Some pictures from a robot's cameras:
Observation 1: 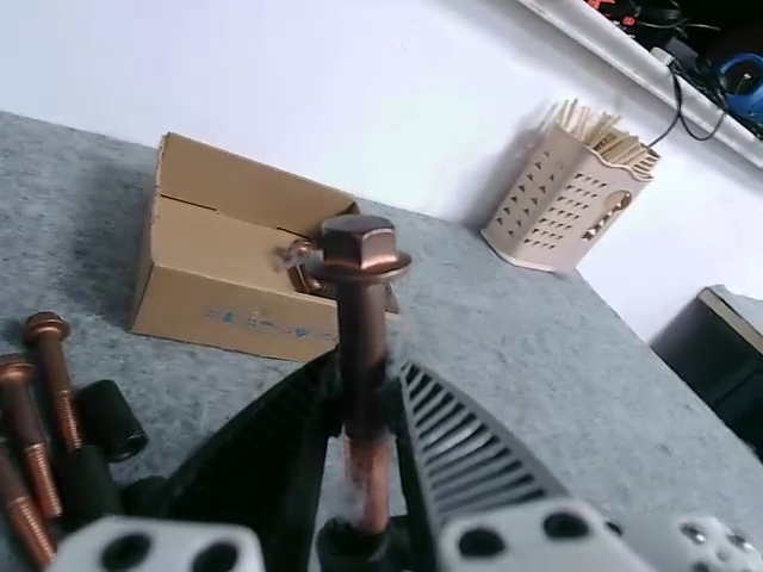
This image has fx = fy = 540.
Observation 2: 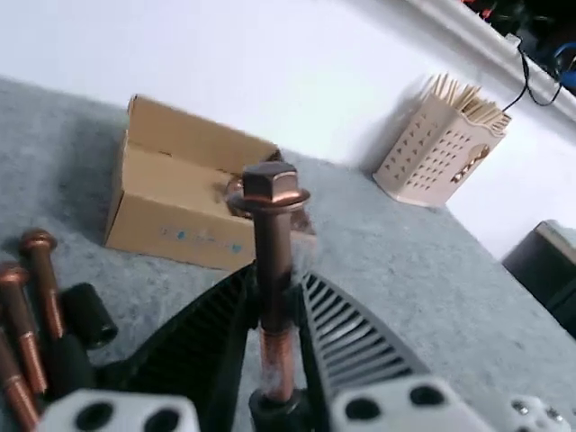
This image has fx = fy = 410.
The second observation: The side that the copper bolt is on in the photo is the left.
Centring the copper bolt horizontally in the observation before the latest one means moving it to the right.
